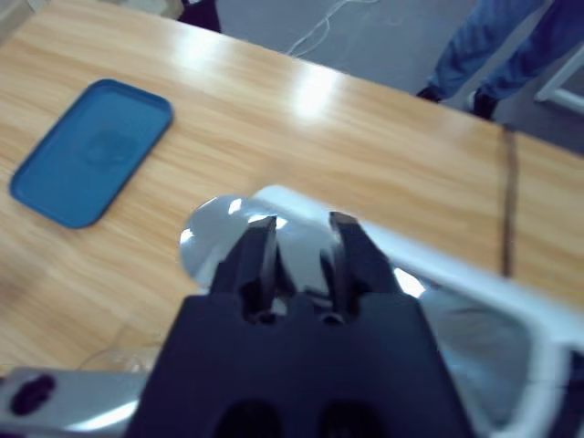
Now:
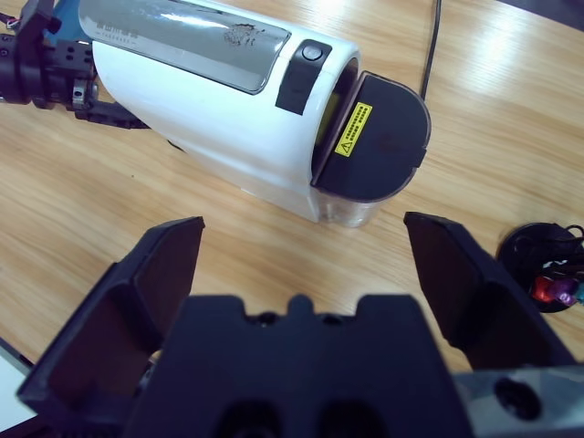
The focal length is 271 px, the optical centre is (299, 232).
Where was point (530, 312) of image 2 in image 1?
on the gripper
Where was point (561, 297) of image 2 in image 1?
out of view
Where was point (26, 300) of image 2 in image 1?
out of view
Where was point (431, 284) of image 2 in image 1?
on the gripper
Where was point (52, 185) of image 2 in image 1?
[40, 341]
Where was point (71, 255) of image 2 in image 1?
out of view
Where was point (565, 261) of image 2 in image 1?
out of view
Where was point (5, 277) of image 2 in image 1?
out of view
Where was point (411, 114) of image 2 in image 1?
out of view
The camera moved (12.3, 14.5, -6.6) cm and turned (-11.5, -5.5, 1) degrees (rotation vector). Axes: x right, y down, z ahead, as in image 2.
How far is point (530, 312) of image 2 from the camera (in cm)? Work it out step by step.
Same point in image 1: it moves with the camera, so can't triangulate
Estimated depth ≈ 6.3 cm
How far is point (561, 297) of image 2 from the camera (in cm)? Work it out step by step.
Same point in image 1: out of view, so can't triangulate
Estimated depth ≈ 27.0 cm
